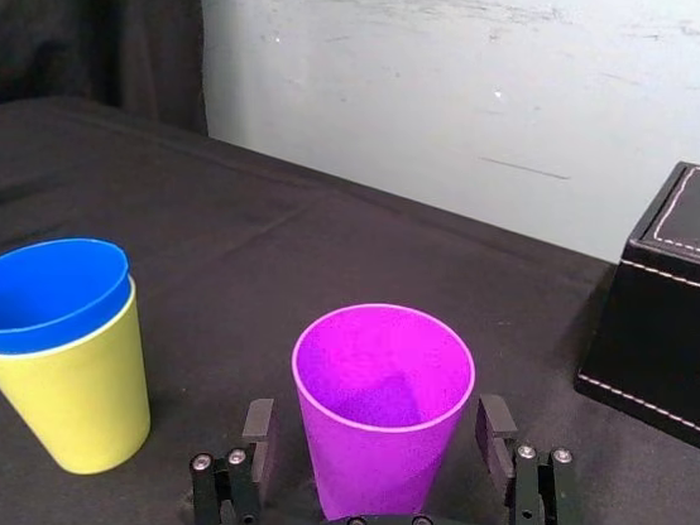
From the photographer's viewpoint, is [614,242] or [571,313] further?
[614,242]

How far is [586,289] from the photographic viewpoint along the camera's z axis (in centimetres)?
35.1

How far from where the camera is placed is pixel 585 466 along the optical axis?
0.23 meters

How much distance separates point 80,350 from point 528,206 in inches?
23.97

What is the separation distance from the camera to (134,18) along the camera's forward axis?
0.79 meters

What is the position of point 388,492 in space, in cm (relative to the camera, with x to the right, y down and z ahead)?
(1.3, 8.0, 17.3)

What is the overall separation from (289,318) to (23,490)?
0.531ft

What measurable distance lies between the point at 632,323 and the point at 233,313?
0.23m

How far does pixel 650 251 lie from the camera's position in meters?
0.22

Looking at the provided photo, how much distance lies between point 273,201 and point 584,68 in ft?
1.27

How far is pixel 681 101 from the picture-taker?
1.701 ft

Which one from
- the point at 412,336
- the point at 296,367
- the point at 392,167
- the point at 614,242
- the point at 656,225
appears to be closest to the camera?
the point at 296,367

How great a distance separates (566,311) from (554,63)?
376 mm

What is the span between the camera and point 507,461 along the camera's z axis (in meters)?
0.15

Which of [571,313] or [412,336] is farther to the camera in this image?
[571,313]

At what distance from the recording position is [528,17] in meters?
0.57

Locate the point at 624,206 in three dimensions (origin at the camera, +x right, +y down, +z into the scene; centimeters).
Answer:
(33.0, -6.8, 59.7)

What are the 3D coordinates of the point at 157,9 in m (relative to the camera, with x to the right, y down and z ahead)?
(-0.306, -0.403, 0.775)

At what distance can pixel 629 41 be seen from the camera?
52.3 cm

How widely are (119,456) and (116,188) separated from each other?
329mm

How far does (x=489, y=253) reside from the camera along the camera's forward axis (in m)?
0.39

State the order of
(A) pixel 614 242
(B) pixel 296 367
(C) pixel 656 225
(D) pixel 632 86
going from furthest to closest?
(A) pixel 614 242 > (D) pixel 632 86 > (C) pixel 656 225 > (B) pixel 296 367
